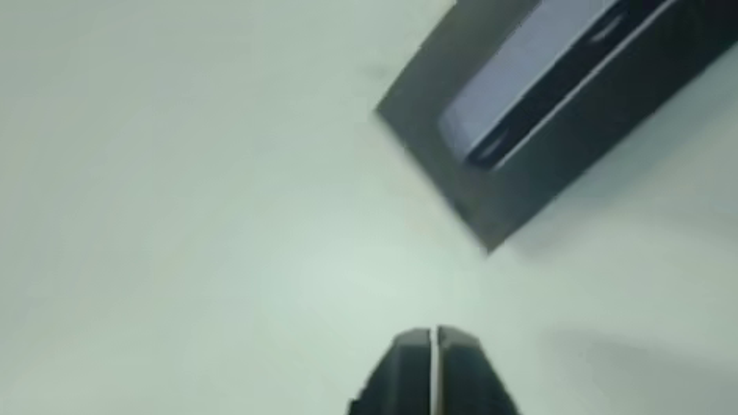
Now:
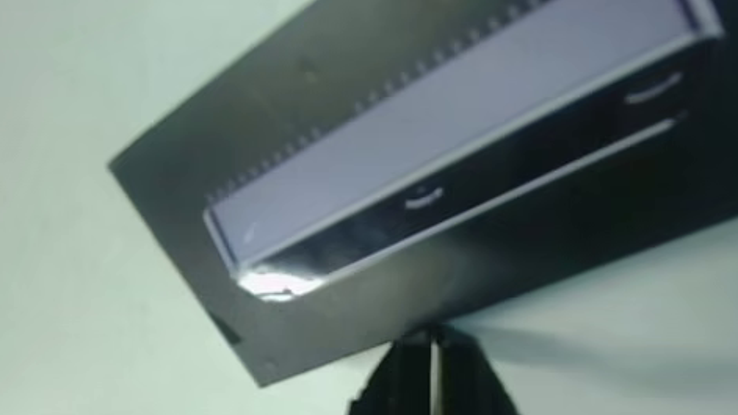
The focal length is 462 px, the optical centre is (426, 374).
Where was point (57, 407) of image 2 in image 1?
[194, 209]
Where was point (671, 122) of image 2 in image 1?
out of view
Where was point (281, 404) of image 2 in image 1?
[382, 198]
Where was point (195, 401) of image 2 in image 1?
[311, 198]
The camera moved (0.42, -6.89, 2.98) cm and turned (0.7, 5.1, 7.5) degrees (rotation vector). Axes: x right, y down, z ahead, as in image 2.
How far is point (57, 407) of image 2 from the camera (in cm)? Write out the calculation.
In image 1: (194, 209)
Lens distortion: small
With the camera's turn undone = (194, 209) rotated by (-0.7, -5.1, -7.5) degrees = (120, 243)
Shift in y = 243 − 407 = -164 px
Pixels from centre = 243 − 374 = -131 px
Depth = (focal length × move down − pixels from centre × move ahead) ÷ shift = (462 × (-6.89) − (-131) × 2.98) ÷ (-164) = (-3183.18 − (-390.38)) ÷ (-164) = -2792.8 ÷ (-164) = 17.0 cm
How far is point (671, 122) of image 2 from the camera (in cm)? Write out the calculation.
In image 1: out of view, so can't triangulate
Depth ≈ 7.7 cm
